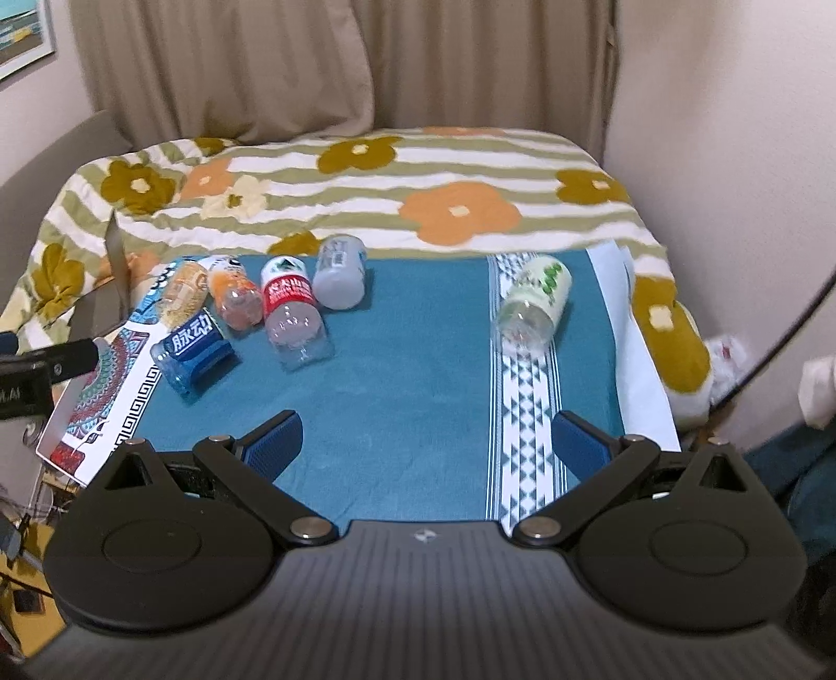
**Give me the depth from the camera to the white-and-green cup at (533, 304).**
Roughly 365 mm

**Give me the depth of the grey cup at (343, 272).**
Roughly 422 mm

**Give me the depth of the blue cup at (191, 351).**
Roughly 357 mm

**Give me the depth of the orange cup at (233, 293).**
Roughly 410 mm

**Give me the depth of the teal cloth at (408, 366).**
Roughly 398 mm

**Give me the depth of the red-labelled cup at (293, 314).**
Roughly 383 mm

